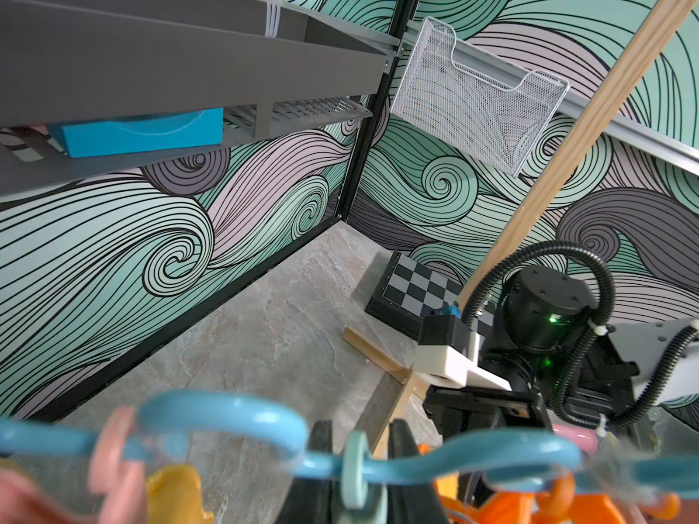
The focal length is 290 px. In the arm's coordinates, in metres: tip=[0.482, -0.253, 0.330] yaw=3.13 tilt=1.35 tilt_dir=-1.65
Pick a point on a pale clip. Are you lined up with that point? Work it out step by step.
Pale clip: at (359, 476)
Where the gripper would land, going straight down: below the image
Offset right in the image ≈ -0.006 m
Offset up in the image ≈ -0.018 m, after correcting for the viewing angle (in raw pixels, the point is above the landing spot)
Image right, in the arm's axes = (cos(yaw), sin(yaw)) = (cos(3.13), sin(3.13)) = (-1.000, 0.012)
Image up, in the arm's axes = (-sin(yaw), cos(yaw)) = (-0.012, -1.000)
Move = offset right × image right + offset up × image up = -0.006 × (-1.000, 0.012) + (-0.018) × (-0.012, -1.000) = (0.006, 0.018) m
Target = tip + move = (0.482, -0.253) + (0.006, 0.018) = (0.488, -0.235) m
Distance to move = √(0.006² + 0.018²) = 0.019 m
Lined up (within 0.02 m)? 0.019 < 0.02, so yes
